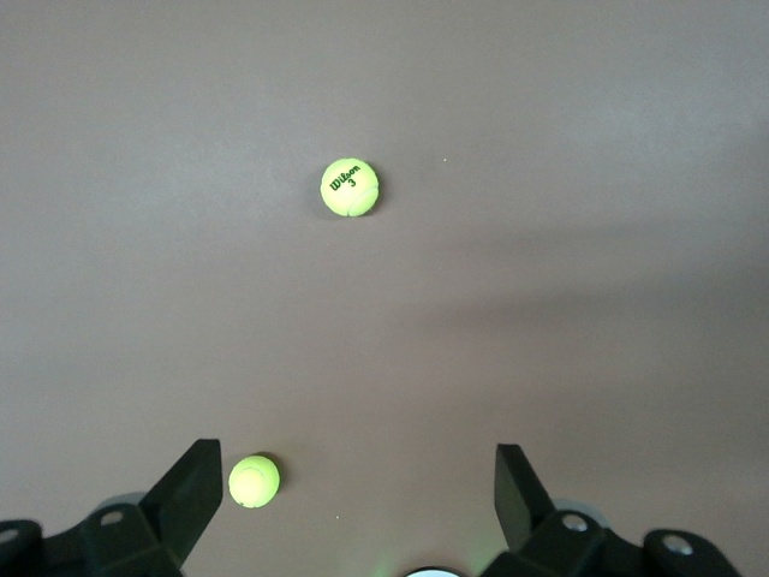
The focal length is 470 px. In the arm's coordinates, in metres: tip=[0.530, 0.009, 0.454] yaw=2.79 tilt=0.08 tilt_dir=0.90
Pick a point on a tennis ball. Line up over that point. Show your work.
Tennis ball: at (349, 183)
Where the gripper would land: (389, 285)
Offset right in the image: about -0.042 m
Offset up in the image: about 0.128 m
Image right, in the arm's axes = (cos(yaw), sin(yaw)) = (cos(2.79), sin(2.79)) = (-0.939, 0.344)
Image up, in the arm's axes = (-sin(yaw), cos(yaw)) = (-0.344, -0.939)
Move = offset right * image right + offset up * image up = -0.042 * (-0.939, 0.344) + 0.128 * (-0.344, -0.939) = (-0.005, -0.135) m
Target = tip + move = (0.530, 0.009) + (-0.005, -0.135) = (0.525, -0.126) m
Distance to move = sqrt((-0.005)^2 + (-0.135)^2) = 0.135 m
Lined up before moving (within 0.02 m)? 0.135 >= 0.02, so no
